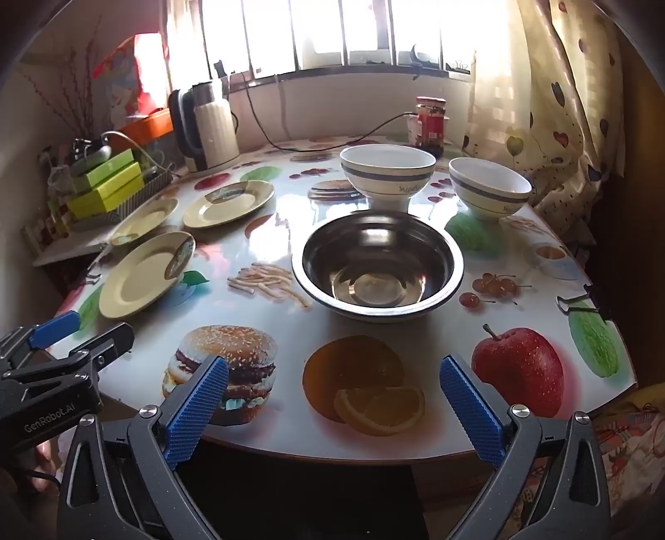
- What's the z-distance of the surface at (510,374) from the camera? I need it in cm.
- 13.7 centimeters
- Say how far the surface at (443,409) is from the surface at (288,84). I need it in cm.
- 80.5 centimeters
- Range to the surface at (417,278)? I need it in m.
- 0.208 meters
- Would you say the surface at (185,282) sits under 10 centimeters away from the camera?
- no
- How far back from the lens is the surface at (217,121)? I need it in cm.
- 46.0 centimeters
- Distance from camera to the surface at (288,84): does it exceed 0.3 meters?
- yes
